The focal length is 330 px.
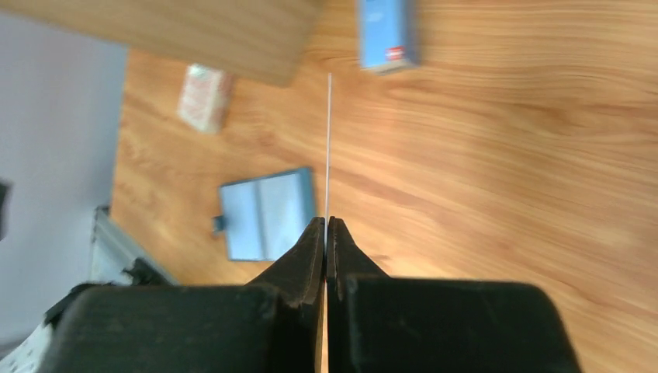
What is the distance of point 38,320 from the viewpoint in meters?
0.714

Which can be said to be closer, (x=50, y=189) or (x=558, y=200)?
(x=558, y=200)

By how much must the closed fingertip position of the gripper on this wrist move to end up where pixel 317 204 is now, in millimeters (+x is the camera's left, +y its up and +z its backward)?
(3, -4, -215)

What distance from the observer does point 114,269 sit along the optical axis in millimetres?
681

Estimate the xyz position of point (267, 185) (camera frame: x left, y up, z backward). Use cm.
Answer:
(6.9, -0.1, -39.3)

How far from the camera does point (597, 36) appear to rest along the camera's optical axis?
219mm

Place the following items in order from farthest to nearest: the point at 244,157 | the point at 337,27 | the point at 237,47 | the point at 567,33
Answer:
the point at 244,157 → the point at 337,27 → the point at 237,47 → the point at 567,33

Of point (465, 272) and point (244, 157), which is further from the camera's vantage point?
point (244, 157)

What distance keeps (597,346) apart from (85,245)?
0.886 meters

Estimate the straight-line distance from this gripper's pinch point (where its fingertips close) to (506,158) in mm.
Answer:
183

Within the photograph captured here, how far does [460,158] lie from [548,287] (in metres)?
0.115

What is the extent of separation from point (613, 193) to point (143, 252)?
666mm

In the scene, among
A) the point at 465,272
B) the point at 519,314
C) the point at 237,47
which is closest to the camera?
the point at 519,314

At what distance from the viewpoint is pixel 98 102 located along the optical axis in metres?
0.658

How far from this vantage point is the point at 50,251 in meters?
0.686

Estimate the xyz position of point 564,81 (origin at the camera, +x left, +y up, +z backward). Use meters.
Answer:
(-0.167, 0.072, -0.230)

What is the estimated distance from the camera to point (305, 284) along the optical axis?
0.249 ft

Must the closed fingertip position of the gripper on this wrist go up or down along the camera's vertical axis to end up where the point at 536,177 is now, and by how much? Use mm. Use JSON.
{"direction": "up", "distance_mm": 23}

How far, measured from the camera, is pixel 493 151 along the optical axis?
0.259 metres

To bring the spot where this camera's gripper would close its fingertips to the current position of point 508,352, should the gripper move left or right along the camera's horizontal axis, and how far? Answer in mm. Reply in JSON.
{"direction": "right", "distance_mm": 22}

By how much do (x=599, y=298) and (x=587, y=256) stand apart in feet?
0.095

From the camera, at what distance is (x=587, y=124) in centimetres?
22.4

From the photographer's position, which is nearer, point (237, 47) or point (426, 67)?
point (426, 67)

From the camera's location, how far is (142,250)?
0.611m

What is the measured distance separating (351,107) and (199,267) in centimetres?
34.2

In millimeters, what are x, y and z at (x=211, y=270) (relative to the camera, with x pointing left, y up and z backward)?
(167, -126, -486)

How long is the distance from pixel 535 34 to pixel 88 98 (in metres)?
0.738
